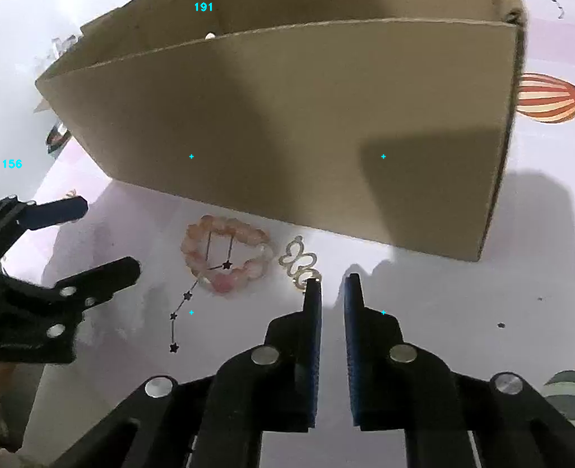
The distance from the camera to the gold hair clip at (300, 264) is 17.0 cm.
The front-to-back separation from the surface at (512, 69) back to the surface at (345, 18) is 21.3 cm.
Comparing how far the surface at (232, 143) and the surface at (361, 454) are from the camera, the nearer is the surface at (361, 454).
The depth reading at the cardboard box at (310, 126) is 10.9 cm.
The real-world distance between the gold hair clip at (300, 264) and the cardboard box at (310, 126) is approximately 7.9 cm.
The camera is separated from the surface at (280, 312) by 16.0 cm.
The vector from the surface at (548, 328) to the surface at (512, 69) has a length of 10.9 cm.
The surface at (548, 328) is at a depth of 10.9 cm.
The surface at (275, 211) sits 18.1 cm from the camera.
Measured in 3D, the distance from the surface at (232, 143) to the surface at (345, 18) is 22.3 cm.
